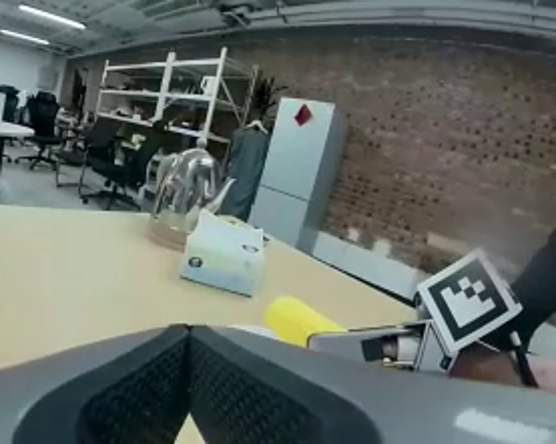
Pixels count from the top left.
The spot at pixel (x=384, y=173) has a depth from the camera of 9.3 ft.
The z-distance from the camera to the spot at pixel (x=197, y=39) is 12.6 ft.
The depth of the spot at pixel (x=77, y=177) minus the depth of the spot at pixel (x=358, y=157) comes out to 1.9 ft.
